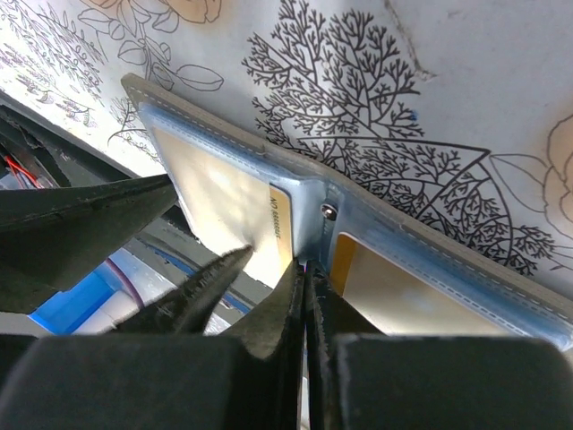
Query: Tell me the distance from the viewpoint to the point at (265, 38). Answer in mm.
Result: 89 millimeters
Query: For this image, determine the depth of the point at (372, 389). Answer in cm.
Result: 3.0 centimeters
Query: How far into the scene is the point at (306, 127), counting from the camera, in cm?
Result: 10.1 centimeters
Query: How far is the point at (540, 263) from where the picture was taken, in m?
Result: 0.084 meters
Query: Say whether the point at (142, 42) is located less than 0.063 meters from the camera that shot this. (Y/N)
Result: N
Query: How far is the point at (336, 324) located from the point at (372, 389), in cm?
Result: 5.4 centimeters
